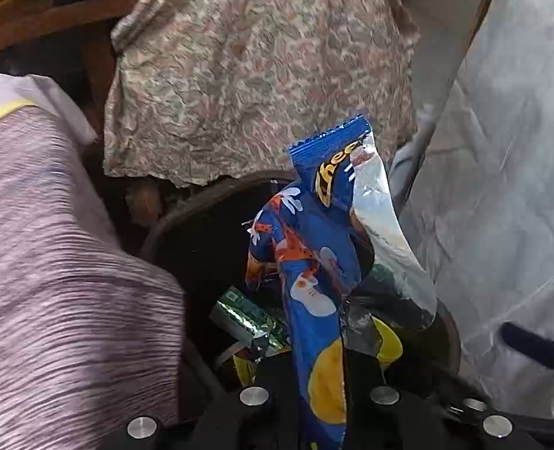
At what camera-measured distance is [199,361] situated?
0.273 metres

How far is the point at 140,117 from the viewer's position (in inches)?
23.07

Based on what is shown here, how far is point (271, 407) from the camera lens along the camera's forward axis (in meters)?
0.077

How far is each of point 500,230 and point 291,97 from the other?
0.404m

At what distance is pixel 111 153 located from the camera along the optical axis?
0.605 meters

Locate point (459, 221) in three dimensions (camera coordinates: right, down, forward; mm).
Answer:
(271, -6, 493)

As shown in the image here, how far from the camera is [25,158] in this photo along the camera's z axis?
0.179 metres

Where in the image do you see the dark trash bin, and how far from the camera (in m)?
[177, 222], 0.365 m

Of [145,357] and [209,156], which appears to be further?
[209,156]

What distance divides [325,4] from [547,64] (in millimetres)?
349

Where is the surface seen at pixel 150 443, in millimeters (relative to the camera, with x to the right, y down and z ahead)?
(-28, 45, 62)

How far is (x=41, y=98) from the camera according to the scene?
8.82 inches

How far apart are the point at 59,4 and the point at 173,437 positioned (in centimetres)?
61.3

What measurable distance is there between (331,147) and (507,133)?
1.176ft

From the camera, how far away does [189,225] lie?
1.239 feet

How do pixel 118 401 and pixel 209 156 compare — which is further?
pixel 209 156

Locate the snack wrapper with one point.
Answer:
(324,310)

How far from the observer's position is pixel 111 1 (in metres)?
0.424

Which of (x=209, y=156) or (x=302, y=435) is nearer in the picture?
(x=302, y=435)
